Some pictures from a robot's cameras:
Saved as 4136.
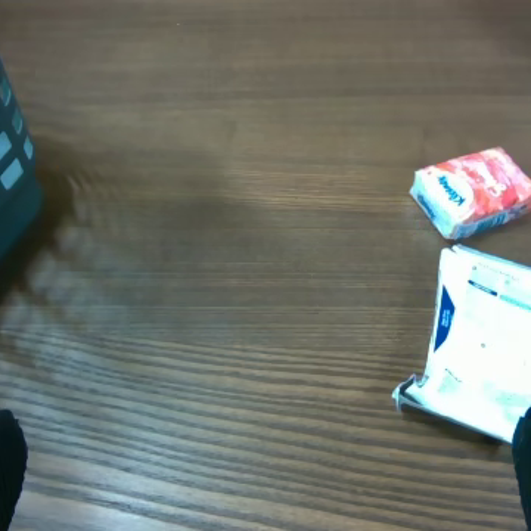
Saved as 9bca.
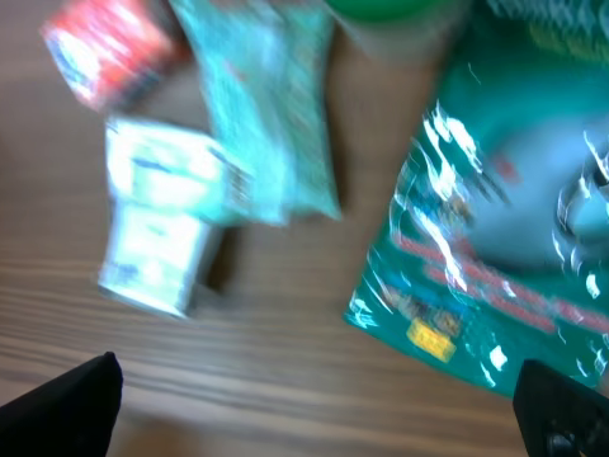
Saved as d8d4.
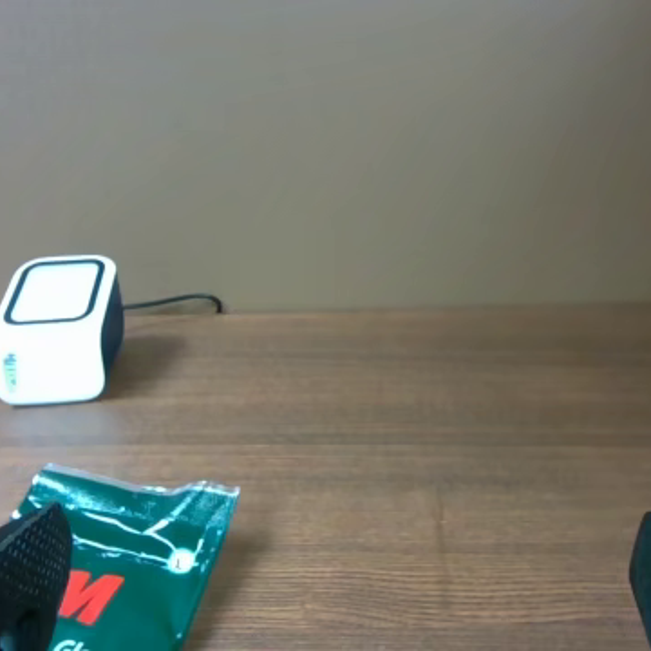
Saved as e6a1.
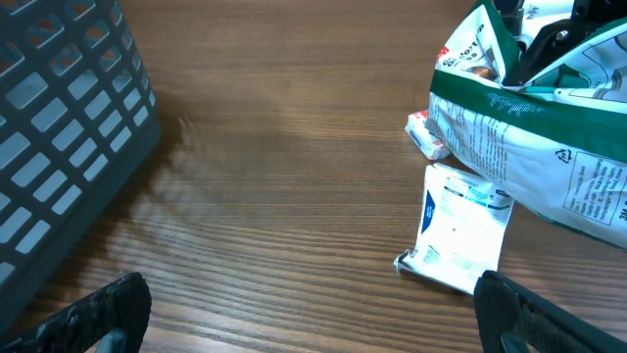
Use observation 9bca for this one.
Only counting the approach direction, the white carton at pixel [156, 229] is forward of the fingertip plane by 0.167 meters.
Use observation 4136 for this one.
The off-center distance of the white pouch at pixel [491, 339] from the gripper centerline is 0.125 meters to the right.
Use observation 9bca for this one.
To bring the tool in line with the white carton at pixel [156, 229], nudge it left.
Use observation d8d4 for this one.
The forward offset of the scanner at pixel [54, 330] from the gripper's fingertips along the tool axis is 0.342 meters.
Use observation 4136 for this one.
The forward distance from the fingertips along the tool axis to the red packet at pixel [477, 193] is 0.244 meters.
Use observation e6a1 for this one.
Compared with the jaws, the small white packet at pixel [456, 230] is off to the right.
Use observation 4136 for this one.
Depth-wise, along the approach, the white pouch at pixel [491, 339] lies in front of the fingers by 0.156 meters.
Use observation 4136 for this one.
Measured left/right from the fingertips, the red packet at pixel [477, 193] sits 0.139 meters to the right.
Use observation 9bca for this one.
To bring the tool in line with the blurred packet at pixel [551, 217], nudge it right.
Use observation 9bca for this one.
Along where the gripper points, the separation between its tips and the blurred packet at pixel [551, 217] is 0.112 meters.
